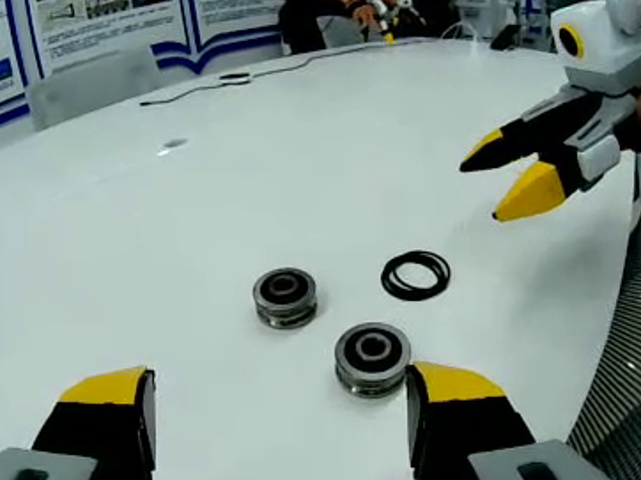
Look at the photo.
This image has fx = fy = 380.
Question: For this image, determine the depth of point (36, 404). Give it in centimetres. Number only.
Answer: 17.6

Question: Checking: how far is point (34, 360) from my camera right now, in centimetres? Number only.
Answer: 20.5

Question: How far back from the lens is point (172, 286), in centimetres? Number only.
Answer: 27.6

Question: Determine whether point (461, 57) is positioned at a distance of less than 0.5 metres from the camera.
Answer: no

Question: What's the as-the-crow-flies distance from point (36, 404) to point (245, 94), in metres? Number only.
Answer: 0.755

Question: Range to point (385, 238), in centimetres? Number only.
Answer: 31.2

